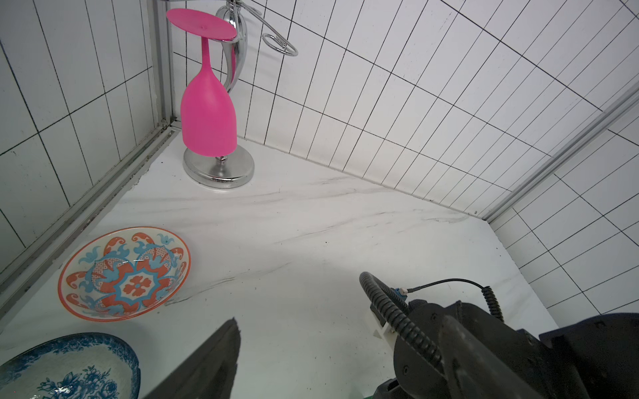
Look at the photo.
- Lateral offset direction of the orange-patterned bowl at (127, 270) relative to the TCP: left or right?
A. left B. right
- A
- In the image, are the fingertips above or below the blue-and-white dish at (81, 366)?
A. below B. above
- B
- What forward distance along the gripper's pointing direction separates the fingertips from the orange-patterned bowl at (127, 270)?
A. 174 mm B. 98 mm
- A
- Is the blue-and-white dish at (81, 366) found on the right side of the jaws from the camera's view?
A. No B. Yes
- A
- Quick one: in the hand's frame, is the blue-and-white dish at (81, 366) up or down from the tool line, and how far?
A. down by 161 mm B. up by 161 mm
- A
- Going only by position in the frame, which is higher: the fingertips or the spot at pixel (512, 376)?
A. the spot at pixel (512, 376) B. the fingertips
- B
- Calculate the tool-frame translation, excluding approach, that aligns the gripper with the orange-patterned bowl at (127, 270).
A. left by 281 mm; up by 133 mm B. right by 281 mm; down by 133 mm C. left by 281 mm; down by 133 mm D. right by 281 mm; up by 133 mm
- C
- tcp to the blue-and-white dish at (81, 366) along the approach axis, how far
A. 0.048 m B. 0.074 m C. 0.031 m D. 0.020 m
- B
